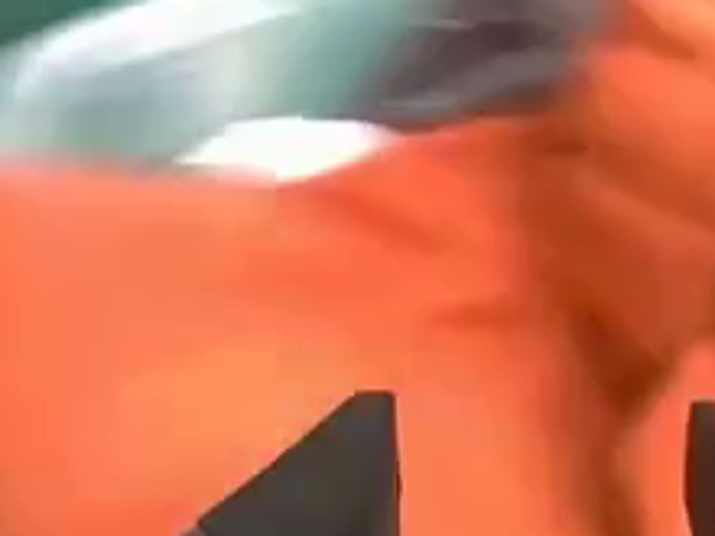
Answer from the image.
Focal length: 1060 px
Seen from the camera, pixel x=329, y=440 lies at a depth of 9.2 cm.
As far as I can tell, pixel x=362, y=358 is 18.7 cm from the camera.
In camera coordinates, pixel x=706, y=300 has a depth of 17.7 cm.
Looking through the camera, pixel x=463, y=300 is about 19.1 cm away.
Pixel x=95, y=108 lies at roughly 19.2 cm from the camera.
Along the camera's viewing axis, pixel x=502, y=524 is 18.0 cm out.
In this image, the depth of pixel x=693, y=141 is roughly 17.7 cm.
